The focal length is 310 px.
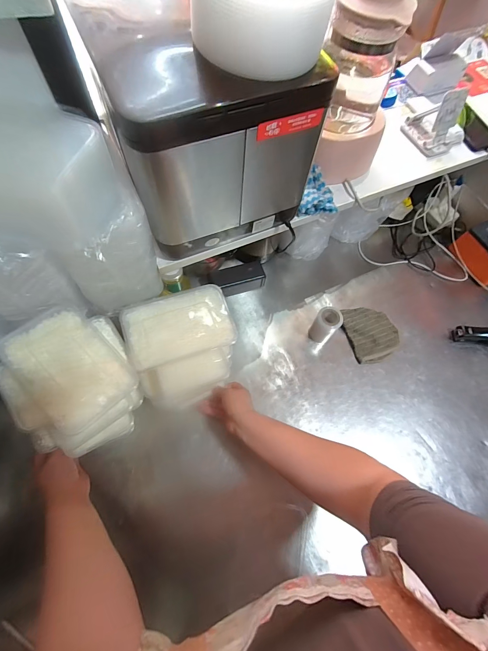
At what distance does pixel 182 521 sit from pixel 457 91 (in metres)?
0.942

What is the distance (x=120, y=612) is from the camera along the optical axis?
0.325 meters

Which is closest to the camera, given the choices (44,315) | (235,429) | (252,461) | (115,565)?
(115,565)

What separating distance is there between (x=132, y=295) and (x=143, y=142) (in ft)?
0.789

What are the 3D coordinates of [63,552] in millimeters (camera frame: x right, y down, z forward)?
(-223, 280, 378)

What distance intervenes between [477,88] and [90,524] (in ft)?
3.938

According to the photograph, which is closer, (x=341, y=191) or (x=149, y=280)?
(x=149, y=280)

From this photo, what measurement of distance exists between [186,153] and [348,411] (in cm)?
63.2

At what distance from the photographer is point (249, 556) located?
1.728 ft

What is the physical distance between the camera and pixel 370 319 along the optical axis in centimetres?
70.5

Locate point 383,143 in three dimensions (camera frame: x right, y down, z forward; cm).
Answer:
(31.2, -40.8, 68.3)

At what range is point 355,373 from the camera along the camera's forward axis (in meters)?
0.674

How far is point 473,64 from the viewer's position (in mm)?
799

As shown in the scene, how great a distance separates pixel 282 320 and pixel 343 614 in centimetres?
53.8

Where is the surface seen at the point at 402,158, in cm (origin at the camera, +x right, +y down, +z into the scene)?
(34.3, -36.1, 65.9)

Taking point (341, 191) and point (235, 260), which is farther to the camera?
point (235, 260)

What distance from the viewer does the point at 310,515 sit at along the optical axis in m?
0.556

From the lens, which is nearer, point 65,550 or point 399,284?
point 65,550

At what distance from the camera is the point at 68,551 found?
38.0 centimetres

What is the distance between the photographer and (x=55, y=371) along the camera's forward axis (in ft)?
1.339

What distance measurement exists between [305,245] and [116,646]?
711 millimetres

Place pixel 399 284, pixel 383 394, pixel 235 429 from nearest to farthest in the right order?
pixel 235 429 → pixel 383 394 → pixel 399 284

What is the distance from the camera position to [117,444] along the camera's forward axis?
23.01 inches
